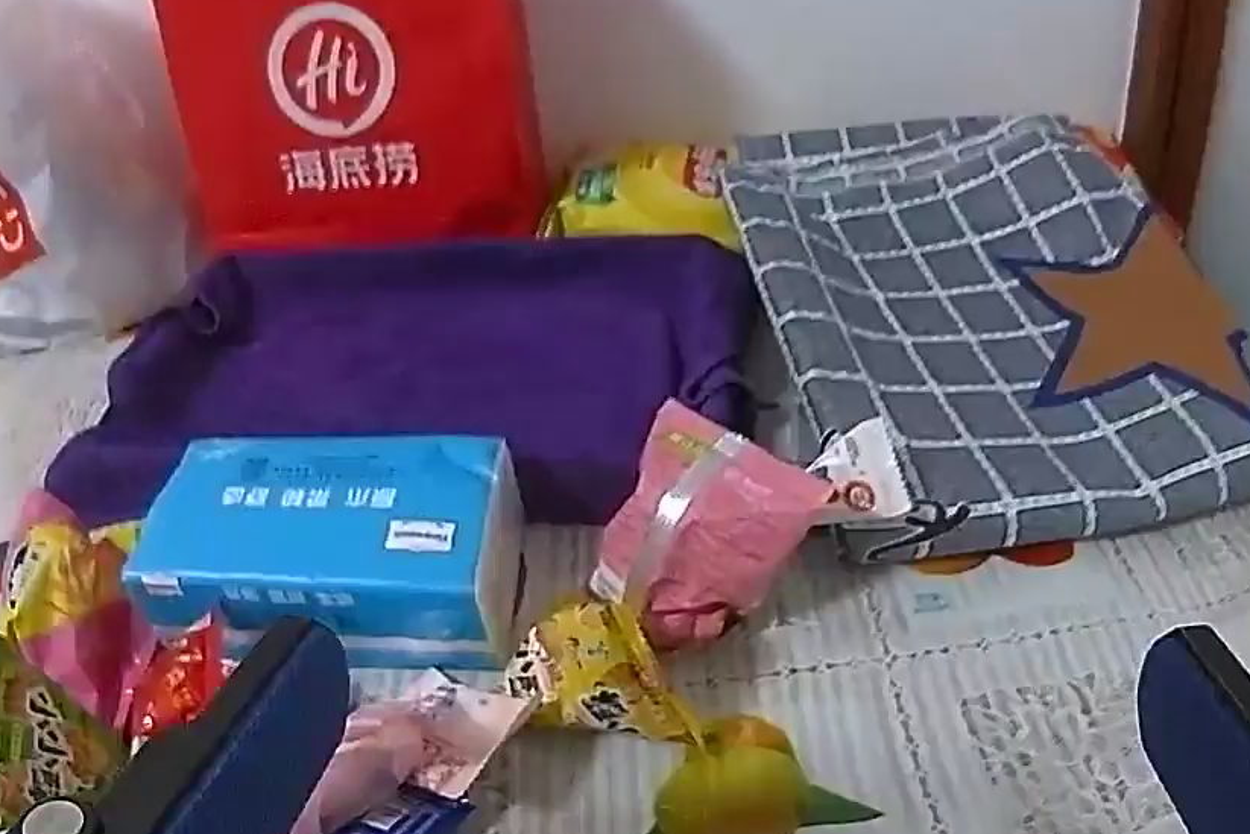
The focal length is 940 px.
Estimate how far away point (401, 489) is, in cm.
34.6
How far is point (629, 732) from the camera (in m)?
0.322
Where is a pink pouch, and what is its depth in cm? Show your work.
Pixel: (711, 521)
Edge pixels: (627, 501), (771, 578)
Size in the image = √((771 − 627)² + (578 − 501)²) = 163 px
Real size ≈ 6.1 cm
Depth = focal length × real size / size in the image = 940 × 6.1 / 163 = 35.2 cm
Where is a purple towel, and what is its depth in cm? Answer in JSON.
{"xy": [559, 344], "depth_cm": 52.4}
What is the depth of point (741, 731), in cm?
32.6
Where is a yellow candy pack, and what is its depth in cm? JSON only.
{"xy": [652, 186], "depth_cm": 60.0}
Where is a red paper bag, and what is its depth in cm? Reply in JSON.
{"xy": [340, 14], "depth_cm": 48.2}
